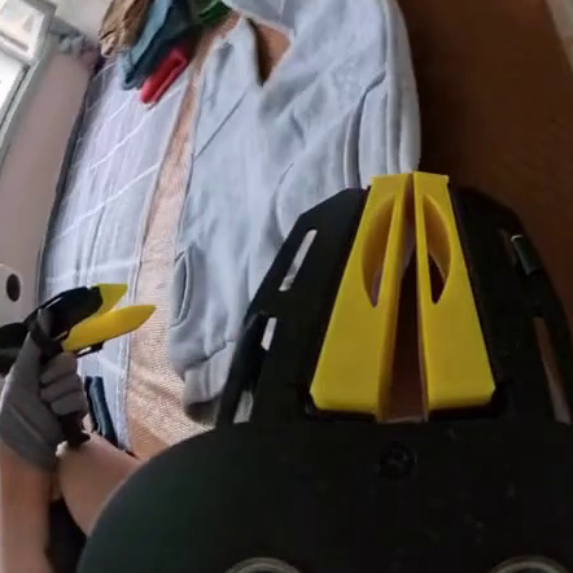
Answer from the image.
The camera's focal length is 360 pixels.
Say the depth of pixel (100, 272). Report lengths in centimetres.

84.7 centimetres.

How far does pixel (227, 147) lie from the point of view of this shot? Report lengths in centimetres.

46.0 centimetres.

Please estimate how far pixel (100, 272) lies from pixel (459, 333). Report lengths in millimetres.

913 millimetres.

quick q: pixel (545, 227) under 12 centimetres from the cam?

No.

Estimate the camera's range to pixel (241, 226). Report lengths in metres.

0.390 metres.

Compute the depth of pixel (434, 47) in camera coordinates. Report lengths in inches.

9.3 inches.

